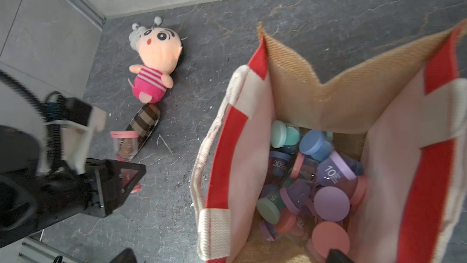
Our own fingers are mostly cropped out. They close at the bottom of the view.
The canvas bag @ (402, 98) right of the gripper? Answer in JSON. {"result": true}
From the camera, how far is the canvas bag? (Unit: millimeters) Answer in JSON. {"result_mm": 186}
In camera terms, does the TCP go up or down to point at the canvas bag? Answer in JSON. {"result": "up"}
